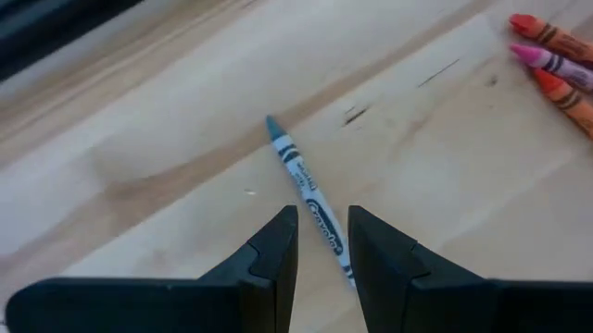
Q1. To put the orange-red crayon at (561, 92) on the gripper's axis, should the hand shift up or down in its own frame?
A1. You'd move up.

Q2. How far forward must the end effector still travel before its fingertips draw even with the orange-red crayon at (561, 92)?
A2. Something like 5.5cm.

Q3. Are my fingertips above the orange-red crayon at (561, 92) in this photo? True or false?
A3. False.

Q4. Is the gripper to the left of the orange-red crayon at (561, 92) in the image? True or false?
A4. true

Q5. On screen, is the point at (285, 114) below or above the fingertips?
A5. The point at (285, 114) appears above the fingertips in the picture.

